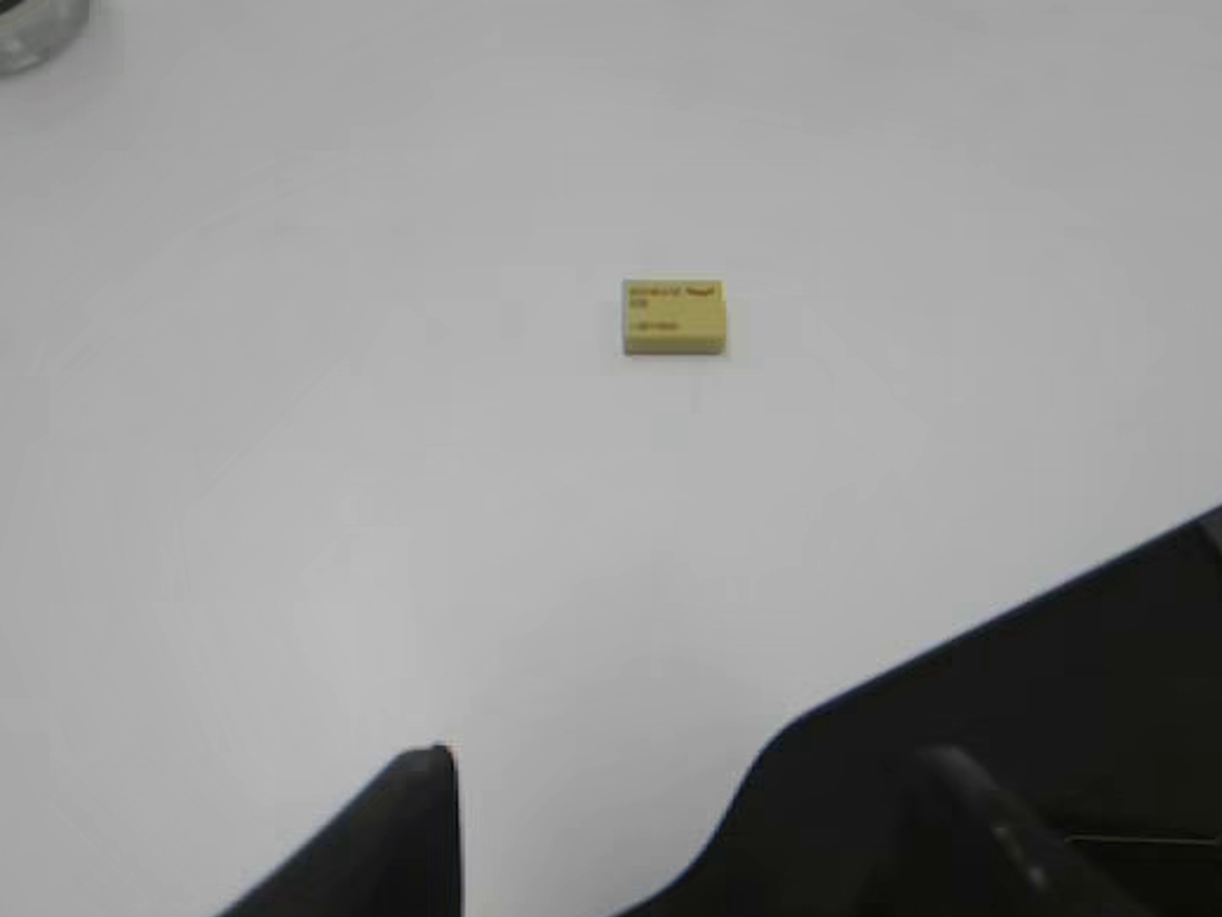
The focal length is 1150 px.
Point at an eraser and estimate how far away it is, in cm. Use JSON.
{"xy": [675, 316], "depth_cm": 35.6}
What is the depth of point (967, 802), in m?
0.103
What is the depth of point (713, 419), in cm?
35.3
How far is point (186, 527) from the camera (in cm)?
33.1
